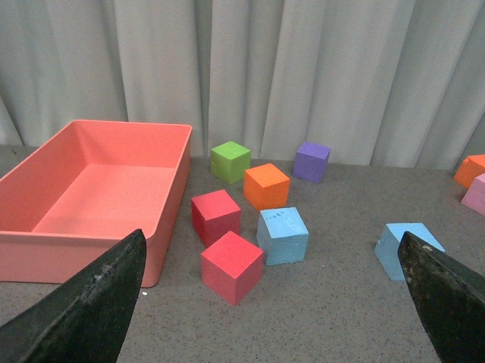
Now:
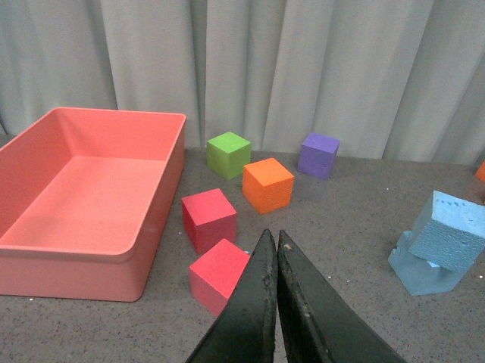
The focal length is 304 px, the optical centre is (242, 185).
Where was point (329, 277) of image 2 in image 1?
[323, 266]
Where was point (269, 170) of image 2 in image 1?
[267, 174]
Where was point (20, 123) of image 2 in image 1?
[37, 135]
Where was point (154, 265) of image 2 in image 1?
[167, 257]
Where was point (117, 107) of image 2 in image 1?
[127, 119]
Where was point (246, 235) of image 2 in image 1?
[248, 231]
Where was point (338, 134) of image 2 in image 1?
[329, 143]
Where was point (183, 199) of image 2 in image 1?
[193, 198]
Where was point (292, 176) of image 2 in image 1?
[288, 179]
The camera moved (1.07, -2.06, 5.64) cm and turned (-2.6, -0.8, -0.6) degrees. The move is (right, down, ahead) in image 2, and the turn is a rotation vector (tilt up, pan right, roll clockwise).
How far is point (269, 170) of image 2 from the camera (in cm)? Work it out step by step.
Match in image 1: (267, 174)
Lens distortion: small
With the camera's turn undone = (267, 174) rotated by (2.6, 0.8, 0.6) degrees = (272, 160)
Shift in y = 160 − 170 = -10 px
Pixels from centre = 160 − 185 = -25 px
Depth = (focal length × move down − pixels from centre × move ahead) ÷ shift = (304 × (-2.06) − (-25) × 5.64) ÷ (-10) = (-626.24 − (-141)) ÷ (-10) = -485.24 ÷ (-10) = 48.5 cm
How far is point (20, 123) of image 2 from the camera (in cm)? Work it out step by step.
Match in image 1: (37, 135)
Lens distortion: small
With the camera's turn undone = (37, 135) rotated by (2.6, 0.8, 0.6) degrees = (42, 119)
Shift in x = 42 − 20 = 22 px
Pixels from centre = 42 − 242 = -200 px
Depth = (focal length × move right − pixels from centre × move ahead) ÷ shift = (304 × 1.07 − (-200) × 5.64) ÷ 22 = (325.28 − (-1128)) ÷ 22 = 1453.28 ÷ 22 = 66.1 cm
